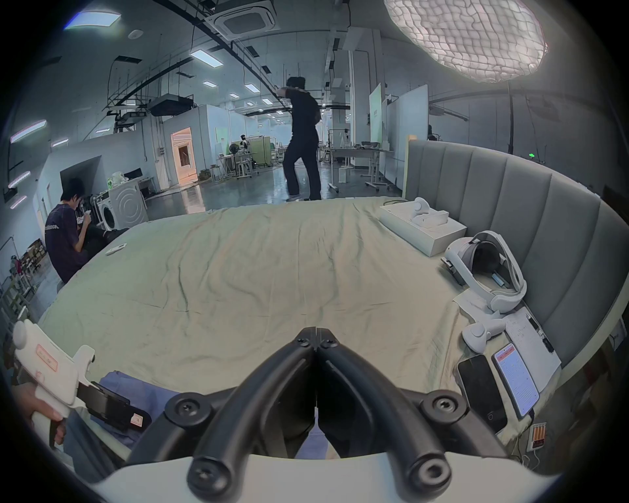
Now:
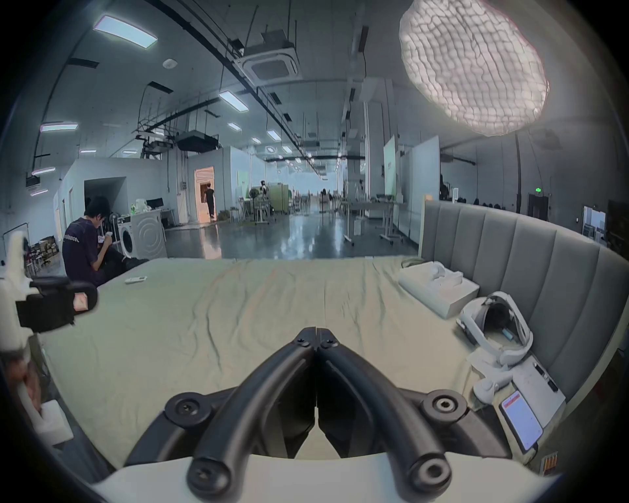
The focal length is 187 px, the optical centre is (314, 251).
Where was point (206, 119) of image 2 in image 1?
[179, 81]
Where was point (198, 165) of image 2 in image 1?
[174, 129]
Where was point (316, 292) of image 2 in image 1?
[291, 231]
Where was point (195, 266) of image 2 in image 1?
[171, 224]
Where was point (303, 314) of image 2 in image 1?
[275, 253]
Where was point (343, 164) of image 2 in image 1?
[328, 114]
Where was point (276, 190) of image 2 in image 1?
[256, 142]
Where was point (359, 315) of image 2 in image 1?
[335, 251]
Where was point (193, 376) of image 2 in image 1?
[162, 327]
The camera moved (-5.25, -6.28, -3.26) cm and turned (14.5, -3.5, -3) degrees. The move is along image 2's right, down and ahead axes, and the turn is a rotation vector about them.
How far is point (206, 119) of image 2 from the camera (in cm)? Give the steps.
In image 1: (179, 81)
Lens distortion: too large to triangulate
Depth ≈ 528.6 cm
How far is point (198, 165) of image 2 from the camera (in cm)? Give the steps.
In image 1: (174, 129)
Lens distortion: too large to triangulate
Depth ≈ 629.1 cm
